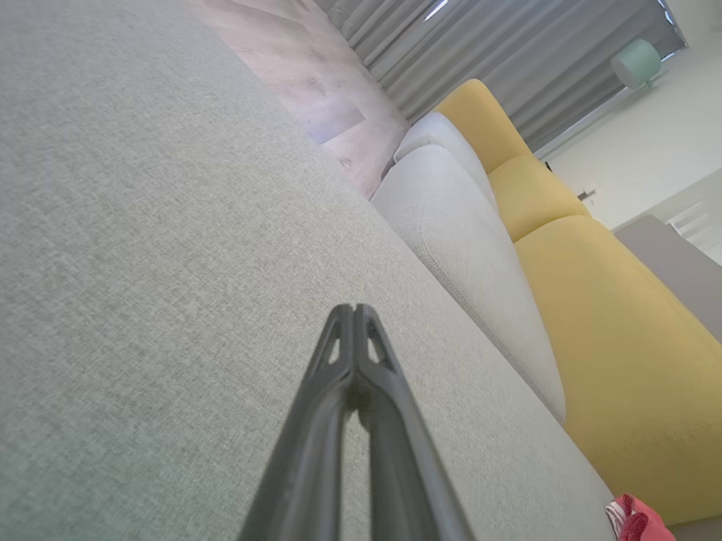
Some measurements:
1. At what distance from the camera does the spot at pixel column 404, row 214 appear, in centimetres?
Its depth is about 77.7 cm.
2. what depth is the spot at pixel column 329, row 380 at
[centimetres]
About 7.3 cm.
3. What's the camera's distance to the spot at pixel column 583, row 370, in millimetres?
I'd estimate 889 mm.
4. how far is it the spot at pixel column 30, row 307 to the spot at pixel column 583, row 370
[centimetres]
roughly 104.1 cm
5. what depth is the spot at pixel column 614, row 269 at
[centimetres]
I'd say 112.6 cm.
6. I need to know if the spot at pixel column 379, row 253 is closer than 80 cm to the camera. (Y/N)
Y
